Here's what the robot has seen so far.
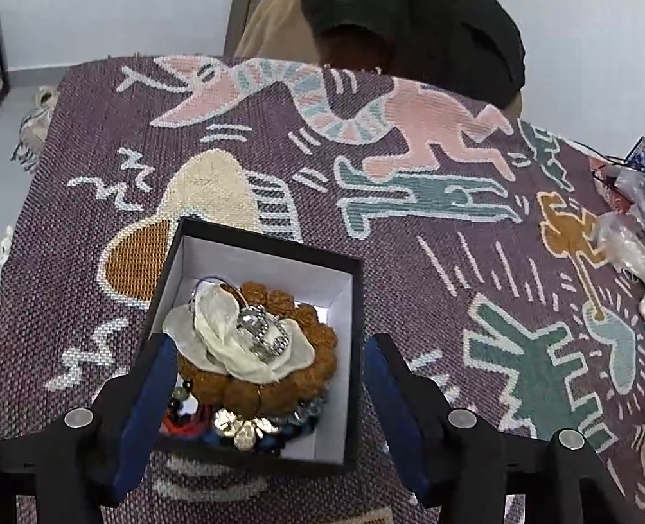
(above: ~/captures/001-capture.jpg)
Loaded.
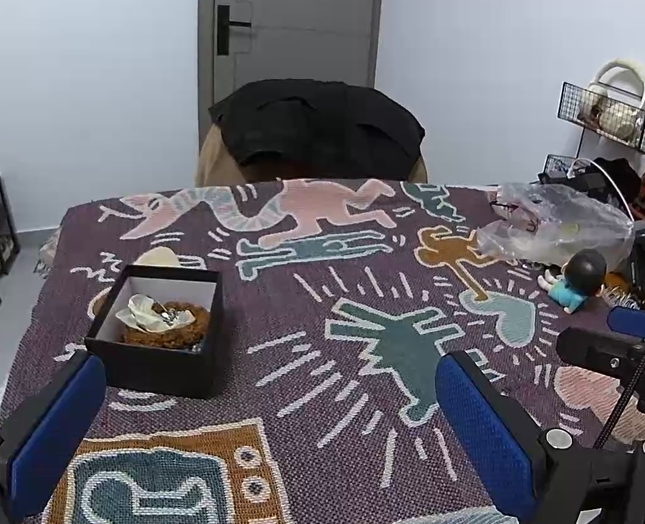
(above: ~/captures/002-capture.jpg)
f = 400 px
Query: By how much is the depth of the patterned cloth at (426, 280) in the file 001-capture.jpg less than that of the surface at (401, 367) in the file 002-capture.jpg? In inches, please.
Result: 2.7 in.
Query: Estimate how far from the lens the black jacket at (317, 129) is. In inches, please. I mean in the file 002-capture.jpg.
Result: 33.2 in.
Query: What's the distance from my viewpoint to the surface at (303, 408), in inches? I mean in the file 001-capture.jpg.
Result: 7.7 in.
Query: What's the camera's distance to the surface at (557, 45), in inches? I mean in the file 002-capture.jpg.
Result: 34.7 in.
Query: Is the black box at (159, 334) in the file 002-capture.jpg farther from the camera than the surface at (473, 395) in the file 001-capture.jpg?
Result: Yes.
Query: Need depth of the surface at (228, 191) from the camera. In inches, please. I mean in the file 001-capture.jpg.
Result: 11.9 in.
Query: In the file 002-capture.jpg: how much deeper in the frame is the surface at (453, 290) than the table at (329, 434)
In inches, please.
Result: 7.5 in.
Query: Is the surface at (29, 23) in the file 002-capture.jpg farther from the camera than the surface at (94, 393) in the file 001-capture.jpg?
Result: Yes.
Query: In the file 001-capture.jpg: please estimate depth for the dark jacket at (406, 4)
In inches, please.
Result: 21.5 in.
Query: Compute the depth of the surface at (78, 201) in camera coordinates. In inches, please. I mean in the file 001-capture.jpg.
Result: 9.7 in.
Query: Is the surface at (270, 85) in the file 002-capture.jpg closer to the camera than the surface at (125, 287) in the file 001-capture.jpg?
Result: No.
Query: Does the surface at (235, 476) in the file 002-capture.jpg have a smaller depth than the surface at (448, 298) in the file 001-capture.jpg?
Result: Yes.
